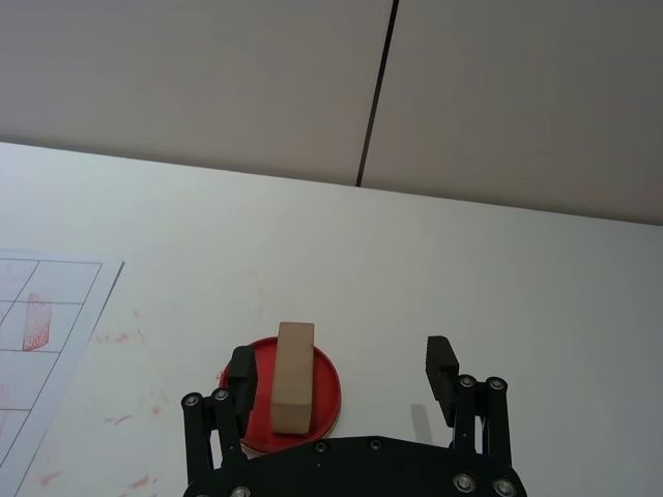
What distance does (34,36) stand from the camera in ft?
1.017

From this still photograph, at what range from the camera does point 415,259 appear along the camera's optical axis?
31.4cm

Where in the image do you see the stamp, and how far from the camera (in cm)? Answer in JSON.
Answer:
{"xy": [293, 376], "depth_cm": 19.5}

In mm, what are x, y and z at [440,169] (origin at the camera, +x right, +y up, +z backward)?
(97, 69, -355)

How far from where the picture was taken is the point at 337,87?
313 millimetres

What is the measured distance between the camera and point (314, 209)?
0.337 m

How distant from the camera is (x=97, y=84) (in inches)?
13.05

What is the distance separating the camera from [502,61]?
28.9 cm

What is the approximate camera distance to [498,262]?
1.057ft

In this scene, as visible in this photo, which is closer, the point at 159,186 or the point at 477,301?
the point at 477,301

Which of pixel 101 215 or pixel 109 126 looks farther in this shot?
pixel 109 126

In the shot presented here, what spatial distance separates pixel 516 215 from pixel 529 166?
0.044 m

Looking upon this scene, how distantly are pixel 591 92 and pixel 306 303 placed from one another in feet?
0.849

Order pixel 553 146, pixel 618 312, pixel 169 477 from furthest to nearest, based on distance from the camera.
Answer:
1. pixel 553 146
2. pixel 618 312
3. pixel 169 477

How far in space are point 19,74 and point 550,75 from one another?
0.415 m

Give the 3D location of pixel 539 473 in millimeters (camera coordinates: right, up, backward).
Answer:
(111, -119, -213)

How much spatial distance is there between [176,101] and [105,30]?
0.068 metres

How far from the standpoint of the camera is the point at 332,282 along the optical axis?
290mm
